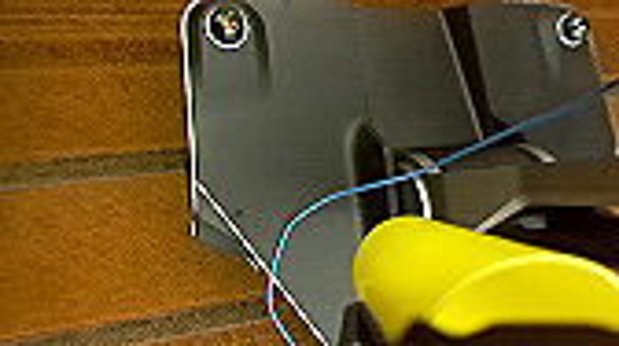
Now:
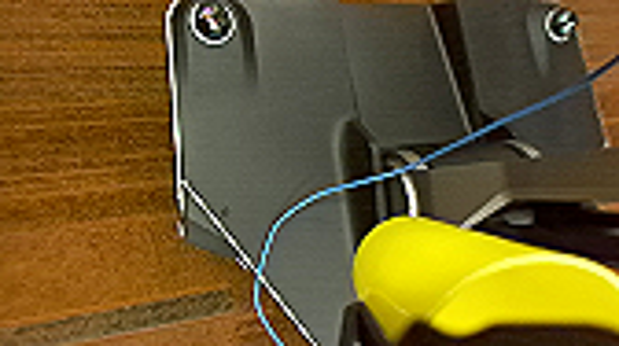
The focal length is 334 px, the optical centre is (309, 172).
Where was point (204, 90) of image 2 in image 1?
[218, 93]
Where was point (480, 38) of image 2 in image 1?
[492, 42]
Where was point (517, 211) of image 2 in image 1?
[533, 215]
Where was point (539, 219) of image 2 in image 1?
[553, 222]
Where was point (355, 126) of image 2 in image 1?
[367, 130]
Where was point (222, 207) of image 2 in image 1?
[236, 210]
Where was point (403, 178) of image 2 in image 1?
[417, 182]
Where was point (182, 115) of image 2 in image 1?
[197, 119]
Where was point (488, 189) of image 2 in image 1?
[502, 193]
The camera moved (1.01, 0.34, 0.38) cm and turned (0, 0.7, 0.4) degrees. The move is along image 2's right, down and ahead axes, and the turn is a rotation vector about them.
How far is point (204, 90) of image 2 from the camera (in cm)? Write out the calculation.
In image 1: (218, 93)
Lens distortion: small
Corrected for the turn = (218, 93) rotated by (0, -0.7, -0.4) degrees = (213, 93)
Shift in x = 213 - 204 = 9 px, too small to triangulate
Estimated depth ≈ 40.3 cm
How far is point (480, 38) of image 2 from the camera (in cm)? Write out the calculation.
In image 1: (492, 42)
Lens distortion: small
Corrected for the turn = (492, 42) rotated by (0, -0.7, -0.4) degrees = (486, 42)
Shift in x = 486 - 480 = 6 px, too small to triangulate
Estimated depth ≈ 50.7 cm
